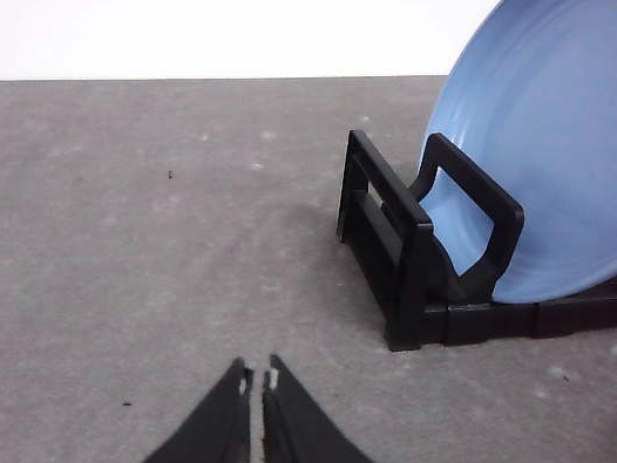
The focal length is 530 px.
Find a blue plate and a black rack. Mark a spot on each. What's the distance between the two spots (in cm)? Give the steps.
Blue plate: at (527, 104), depth ≈ 33.3 cm
Black rack: at (433, 305), depth ≈ 28.4 cm
Difference across the image ≈ 14.0 cm
Depth difference = 33.3 − 28.4 = 4.9 cm
Distance = √(difference across the image² + depth difference²) = √(14.0² + 4.9²) = 14.8 cm
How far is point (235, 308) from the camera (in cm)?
31.5
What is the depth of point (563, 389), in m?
0.27
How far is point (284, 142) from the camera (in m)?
0.53
